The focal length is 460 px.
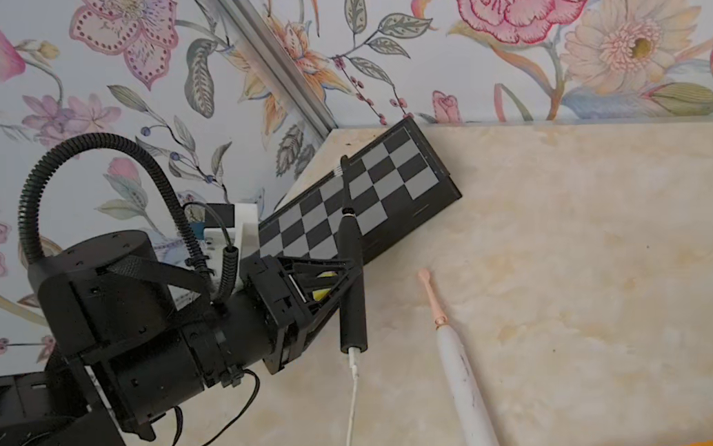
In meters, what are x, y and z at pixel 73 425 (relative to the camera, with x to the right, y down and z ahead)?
(-0.163, 0.113, 0.296)

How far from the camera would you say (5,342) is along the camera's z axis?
633 mm

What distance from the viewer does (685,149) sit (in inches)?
16.18

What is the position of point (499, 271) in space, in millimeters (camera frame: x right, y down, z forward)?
(146, 46, 449)

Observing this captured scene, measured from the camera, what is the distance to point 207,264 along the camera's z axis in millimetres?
356

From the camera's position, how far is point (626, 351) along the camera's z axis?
331 millimetres

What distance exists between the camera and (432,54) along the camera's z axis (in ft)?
1.997

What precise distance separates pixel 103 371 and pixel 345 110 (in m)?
0.598

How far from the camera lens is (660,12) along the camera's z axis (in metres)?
0.401

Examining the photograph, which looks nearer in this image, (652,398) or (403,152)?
(652,398)

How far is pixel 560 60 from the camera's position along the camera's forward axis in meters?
0.500

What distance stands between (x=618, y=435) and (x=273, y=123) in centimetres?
69.0

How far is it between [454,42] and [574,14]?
0.503 feet

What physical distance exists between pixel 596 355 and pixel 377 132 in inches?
19.29

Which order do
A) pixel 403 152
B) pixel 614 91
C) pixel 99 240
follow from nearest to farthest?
1. pixel 99 240
2. pixel 614 91
3. pixel 403 152

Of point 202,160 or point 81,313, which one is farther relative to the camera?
point 202,160

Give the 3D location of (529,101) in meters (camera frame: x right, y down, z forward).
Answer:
(0.220, -0.141, 0.564)

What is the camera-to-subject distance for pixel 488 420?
0.348 metres

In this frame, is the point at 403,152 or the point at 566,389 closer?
the point at 566,389

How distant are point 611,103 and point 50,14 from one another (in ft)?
2.195

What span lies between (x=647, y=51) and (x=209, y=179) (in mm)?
620

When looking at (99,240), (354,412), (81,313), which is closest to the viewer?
(81,313)

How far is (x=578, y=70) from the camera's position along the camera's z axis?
19.50 inches
